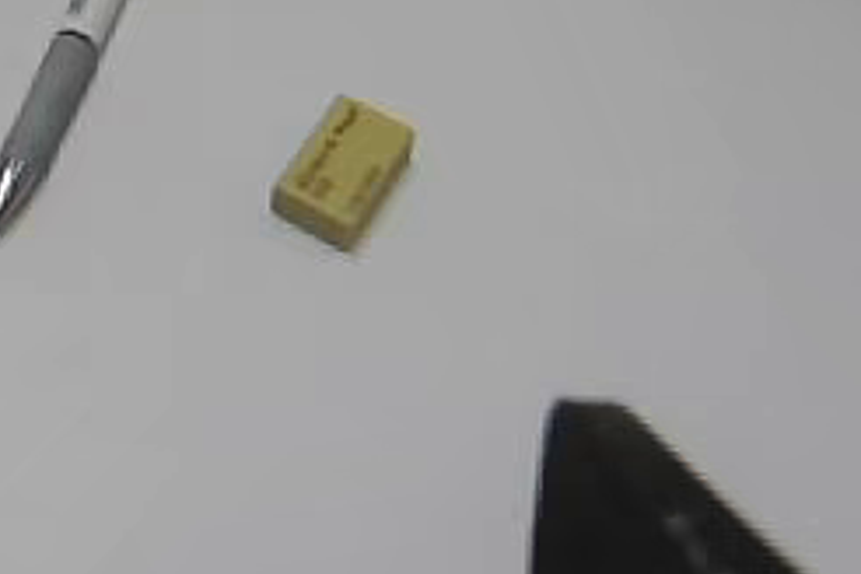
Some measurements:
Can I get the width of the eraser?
Approximately 2.4 cm
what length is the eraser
Approximately 3.5 cm
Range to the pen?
Approximately 42.9 cm
